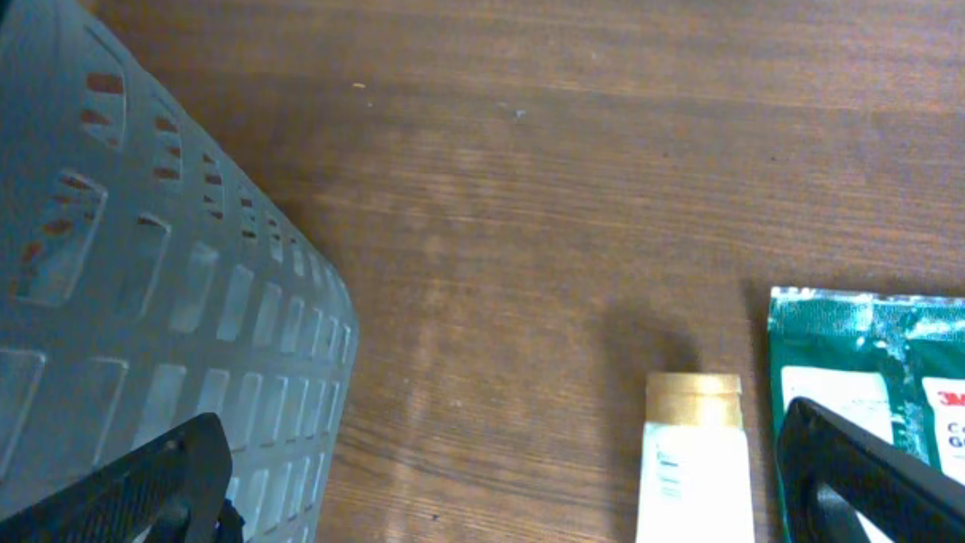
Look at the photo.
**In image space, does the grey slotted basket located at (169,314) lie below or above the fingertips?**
Above

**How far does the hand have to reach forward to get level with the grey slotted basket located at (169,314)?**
0.054m

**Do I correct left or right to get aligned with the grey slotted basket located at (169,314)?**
Left

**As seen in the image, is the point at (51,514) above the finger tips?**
No

